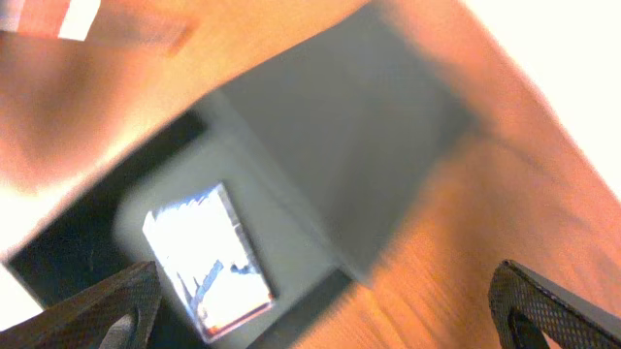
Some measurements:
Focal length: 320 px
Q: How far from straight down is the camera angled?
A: ~11 deg.
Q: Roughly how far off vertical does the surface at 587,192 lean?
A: ~90 deg.
